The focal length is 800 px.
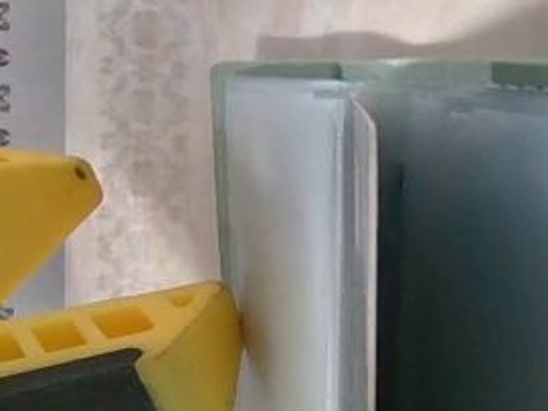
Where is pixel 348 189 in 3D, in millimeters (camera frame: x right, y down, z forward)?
(12, -2, 126)

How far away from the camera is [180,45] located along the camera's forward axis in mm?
260

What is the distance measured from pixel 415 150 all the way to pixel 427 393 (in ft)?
0.109

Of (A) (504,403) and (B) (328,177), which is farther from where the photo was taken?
(B) (328,177)

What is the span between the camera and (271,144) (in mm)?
160

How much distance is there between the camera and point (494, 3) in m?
0.101

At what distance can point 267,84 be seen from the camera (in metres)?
0.166

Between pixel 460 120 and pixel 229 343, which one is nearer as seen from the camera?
pixel 460 120

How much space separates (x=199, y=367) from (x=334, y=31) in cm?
6.7

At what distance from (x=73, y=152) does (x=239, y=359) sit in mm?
399

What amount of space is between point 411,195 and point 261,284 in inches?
2.42

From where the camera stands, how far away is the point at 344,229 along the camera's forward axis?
127 mm

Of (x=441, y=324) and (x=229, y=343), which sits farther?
(x=229, y=343)

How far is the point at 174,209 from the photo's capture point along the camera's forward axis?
270 millimetres

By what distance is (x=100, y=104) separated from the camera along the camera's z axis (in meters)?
0.430

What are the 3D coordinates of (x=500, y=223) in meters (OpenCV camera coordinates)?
(0.027, 0.002, 0.091)

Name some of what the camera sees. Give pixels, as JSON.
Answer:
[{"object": "card", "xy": [364, 322]}]

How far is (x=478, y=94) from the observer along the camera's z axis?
9.8cm
